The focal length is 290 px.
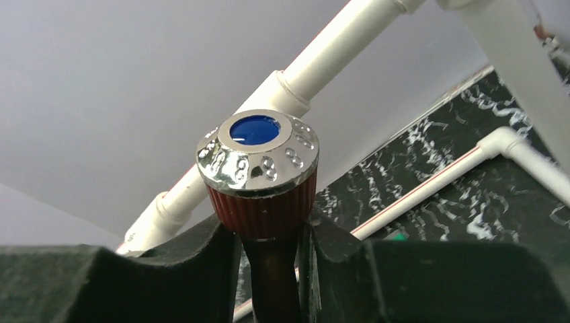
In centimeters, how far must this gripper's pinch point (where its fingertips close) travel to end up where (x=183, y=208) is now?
10.7

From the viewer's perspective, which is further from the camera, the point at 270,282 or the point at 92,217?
the point at 92,217

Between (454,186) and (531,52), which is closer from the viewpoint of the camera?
(531,52)

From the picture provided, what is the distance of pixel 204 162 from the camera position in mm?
87

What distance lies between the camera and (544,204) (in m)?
0.376

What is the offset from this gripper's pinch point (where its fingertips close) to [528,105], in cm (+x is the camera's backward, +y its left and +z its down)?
(-5.2, -17.8, -5.9)

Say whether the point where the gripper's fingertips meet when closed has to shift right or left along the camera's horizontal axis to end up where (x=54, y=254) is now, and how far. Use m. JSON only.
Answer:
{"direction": "left", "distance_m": 0.018}

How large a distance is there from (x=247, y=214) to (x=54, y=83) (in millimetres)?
758

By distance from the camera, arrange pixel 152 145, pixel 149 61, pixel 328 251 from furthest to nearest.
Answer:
pixel 152 145 > pixel 149 61 > pixel 328 251

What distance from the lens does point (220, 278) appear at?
81 millimetres

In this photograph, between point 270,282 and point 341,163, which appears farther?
point 341,163

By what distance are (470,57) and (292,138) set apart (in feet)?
2.145

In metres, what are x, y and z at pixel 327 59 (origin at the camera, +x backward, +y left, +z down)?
(-0.163, -0.023, -0.059)

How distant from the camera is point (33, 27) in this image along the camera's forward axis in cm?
56.0

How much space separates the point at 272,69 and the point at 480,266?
2.008ft

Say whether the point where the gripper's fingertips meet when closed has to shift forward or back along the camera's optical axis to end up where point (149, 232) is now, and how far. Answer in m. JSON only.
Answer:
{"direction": "forward", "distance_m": 0.082}

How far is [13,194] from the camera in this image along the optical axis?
2.699 feet

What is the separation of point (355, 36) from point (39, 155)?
907 mm

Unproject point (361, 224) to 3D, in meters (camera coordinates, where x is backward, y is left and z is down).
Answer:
(-0.566, -0.149, 0.116)

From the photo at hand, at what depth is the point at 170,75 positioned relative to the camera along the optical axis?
616 mm

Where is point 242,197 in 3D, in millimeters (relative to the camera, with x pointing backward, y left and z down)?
(-81, 12, 9)

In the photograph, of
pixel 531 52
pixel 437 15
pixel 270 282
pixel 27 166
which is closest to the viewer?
pixel 270 282

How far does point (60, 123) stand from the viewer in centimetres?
69.2

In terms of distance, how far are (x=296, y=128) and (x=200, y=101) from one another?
0.606 m

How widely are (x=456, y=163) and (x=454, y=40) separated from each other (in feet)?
0.842

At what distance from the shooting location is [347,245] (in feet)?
0.256

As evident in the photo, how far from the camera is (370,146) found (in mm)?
710
